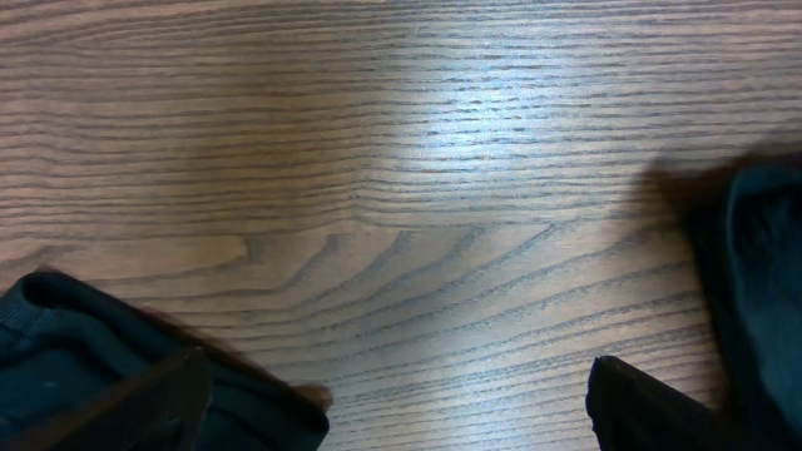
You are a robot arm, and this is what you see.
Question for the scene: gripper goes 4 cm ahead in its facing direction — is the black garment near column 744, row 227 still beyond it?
Yes
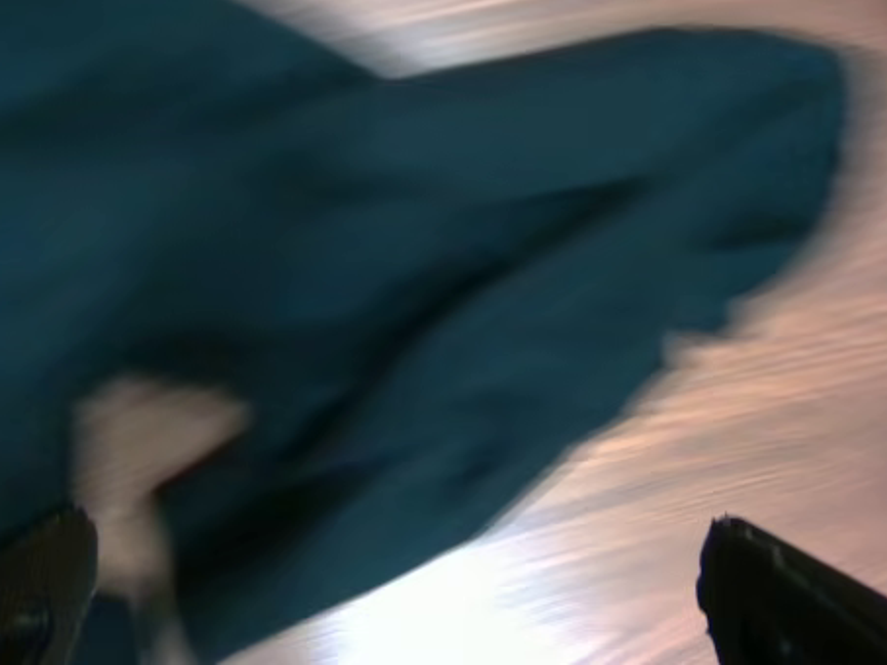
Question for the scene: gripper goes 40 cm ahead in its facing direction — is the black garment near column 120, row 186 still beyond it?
No
